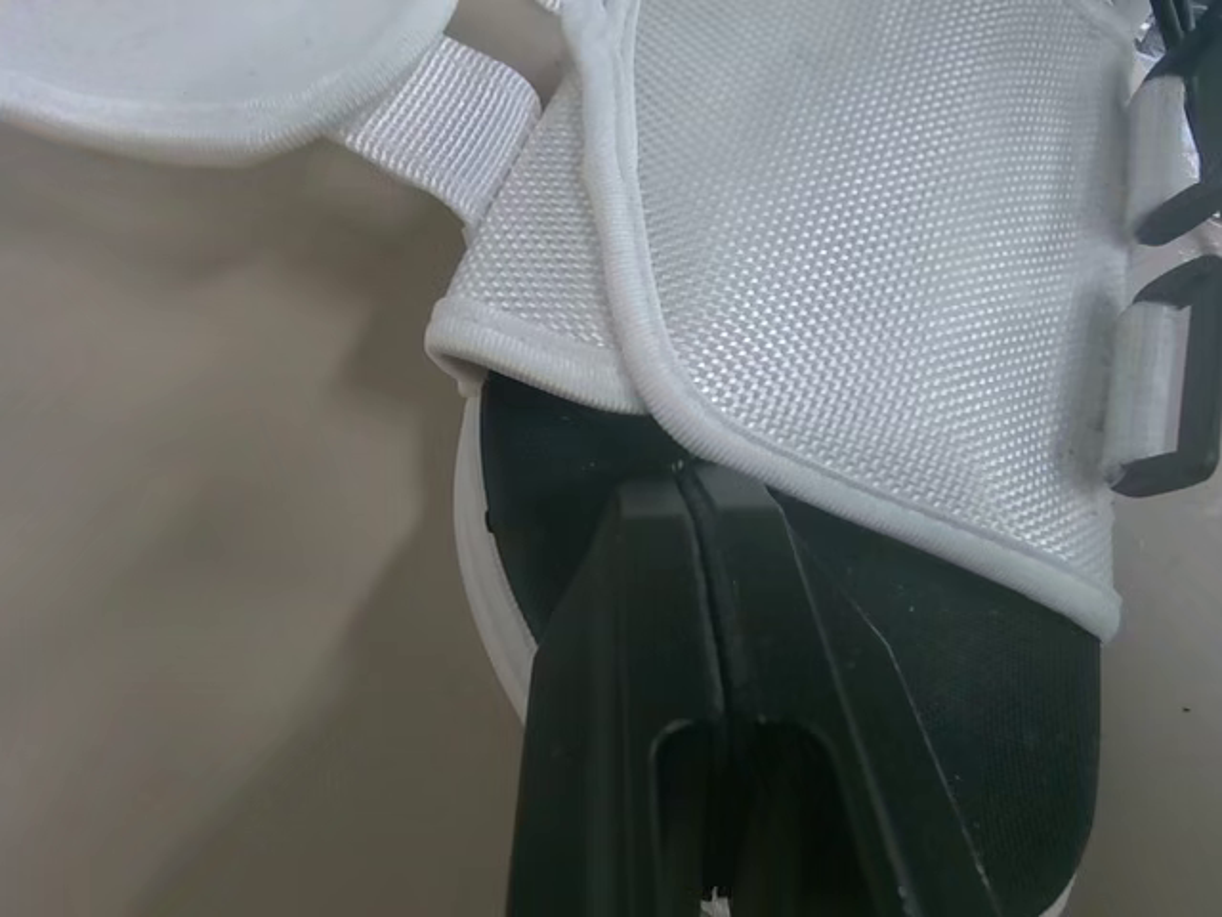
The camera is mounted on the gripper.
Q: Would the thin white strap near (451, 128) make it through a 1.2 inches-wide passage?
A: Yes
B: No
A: A
